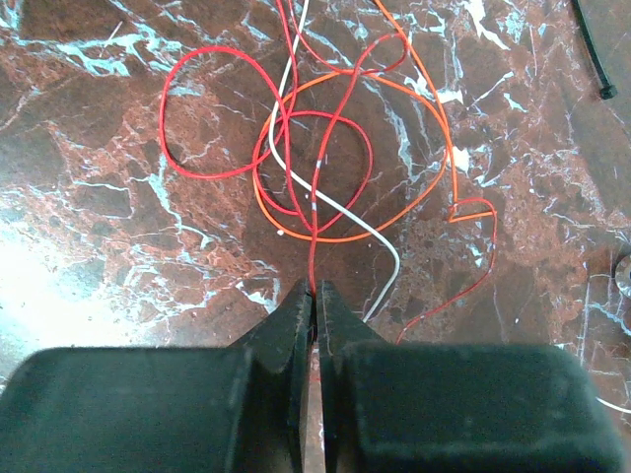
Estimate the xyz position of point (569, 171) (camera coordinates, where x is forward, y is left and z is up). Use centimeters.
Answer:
(27.4, -17.9, 4.8)

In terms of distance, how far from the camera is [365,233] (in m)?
0.228

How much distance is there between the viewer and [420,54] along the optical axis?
227 millimetres

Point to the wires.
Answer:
[314,246]

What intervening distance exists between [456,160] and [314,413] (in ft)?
0.613

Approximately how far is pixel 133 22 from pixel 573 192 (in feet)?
0.971

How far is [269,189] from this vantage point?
8.20 inches

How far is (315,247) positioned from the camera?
220mm

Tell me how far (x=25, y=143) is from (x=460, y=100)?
0.769 feet

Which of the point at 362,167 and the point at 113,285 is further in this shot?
the point at 362,167

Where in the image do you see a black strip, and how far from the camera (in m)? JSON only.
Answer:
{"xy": [592, 49], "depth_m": 0.265}

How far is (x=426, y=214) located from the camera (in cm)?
24.1

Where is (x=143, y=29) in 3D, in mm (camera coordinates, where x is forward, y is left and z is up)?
(181, 83, 100)

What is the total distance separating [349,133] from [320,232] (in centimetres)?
5.8

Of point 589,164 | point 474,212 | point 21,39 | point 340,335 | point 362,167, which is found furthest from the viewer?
point 589,164

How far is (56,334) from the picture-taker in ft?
0.604

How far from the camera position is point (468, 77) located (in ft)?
0.784

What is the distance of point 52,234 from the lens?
0.179 metres

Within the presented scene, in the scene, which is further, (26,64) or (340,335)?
(26,64)
